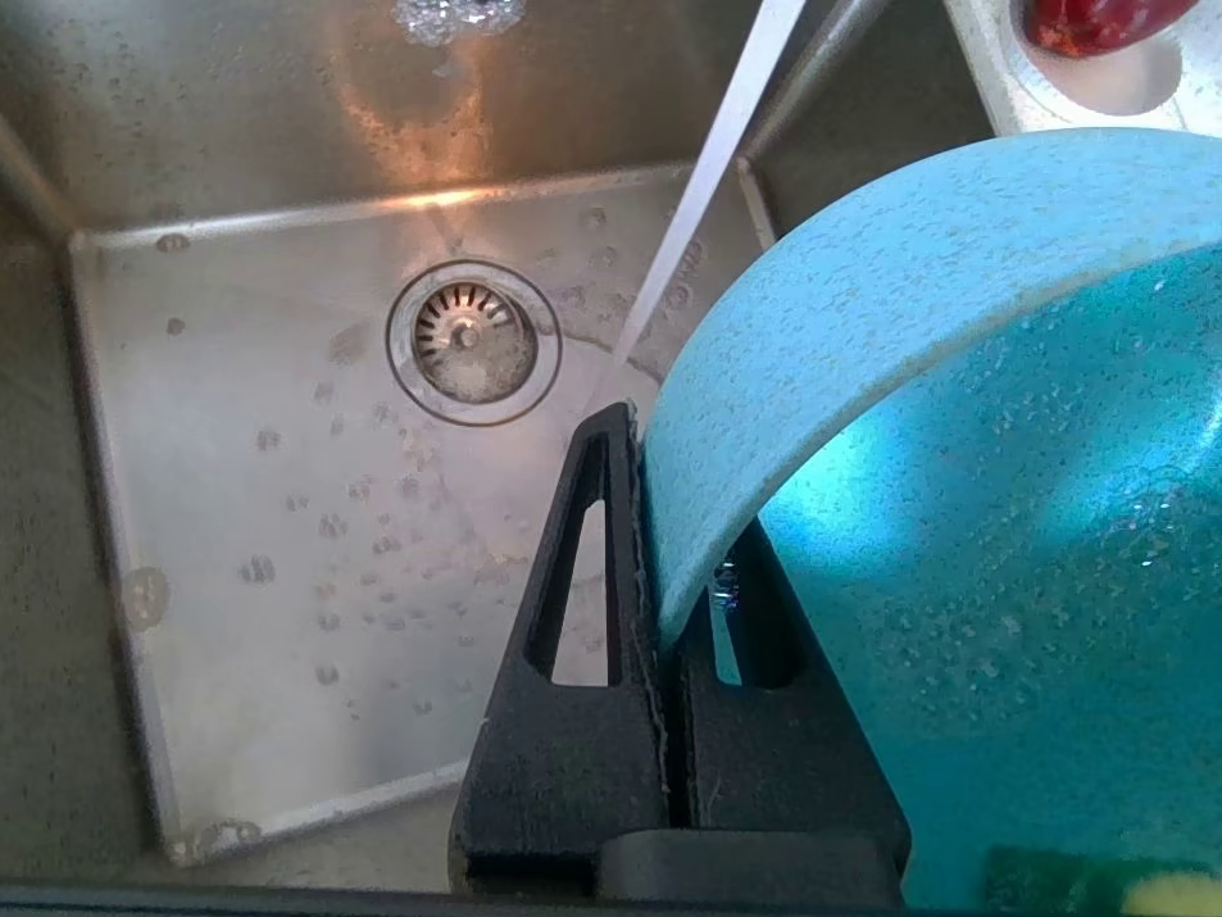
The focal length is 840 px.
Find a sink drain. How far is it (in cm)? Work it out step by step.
Pixel: (472, 337)
Edge pixels: (387, 343), (559, 343)
Apparent size = 559 - 387 = 172 px
Physical size ≈ 11.2 cm
Distance from the camera = focal length × physical size / apparent size = 840 × 11.2 / 172 = 54.7 cm
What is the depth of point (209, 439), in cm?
49.1
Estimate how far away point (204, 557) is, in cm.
47.7
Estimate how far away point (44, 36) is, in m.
0.37
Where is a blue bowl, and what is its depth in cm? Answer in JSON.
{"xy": [1122, 639], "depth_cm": 16.2}
